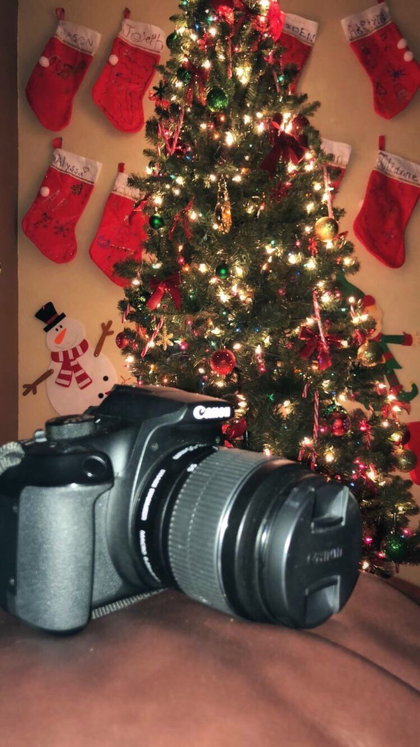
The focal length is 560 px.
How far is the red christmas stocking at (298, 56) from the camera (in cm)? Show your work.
Edge pixels: (305, 18), (292, 89)
Real span ≈ 22.0 cm
Span in pixels = √((305 − 292)² + (89 − 18)²) = 72 px
Depth = focal length × real span ÷ span in pixels = 560 × 22.0 ÷ 72 = 171.1 cm
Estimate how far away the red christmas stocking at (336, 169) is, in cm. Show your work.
Edge pixels: (322, 138), (335, 193)
Real span ≈ 17.4 cm
Span in pixels = √((335 − 322)² + (193 − 138)²) = 57 px
Depth = focal length × real span ÷ span in pixels = 560 × 17.4 ÷ 57 = 170.9 cm
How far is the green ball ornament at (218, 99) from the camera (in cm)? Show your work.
Edge pixels: (215, 87), (215, 112)
Real span ≈ 4.7 cm
Span in pixels = 112 − 87 = 25 px
Depth = focal length × real span ÷ span in pixels = 560 × 4.7 ÷ 25 = 105.3 cm
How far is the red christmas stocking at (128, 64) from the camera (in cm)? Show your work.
Edge pixels: (141, 22), (114, 128)
Real span ≈ 35.2 cm
Span in pixels = √((141 − 114)² + (128 − 22)²) = 109 px
Depth = focal length × real span ÷ span in pixels = 560 × 35.2 ÷ 109 = 180.8 cm
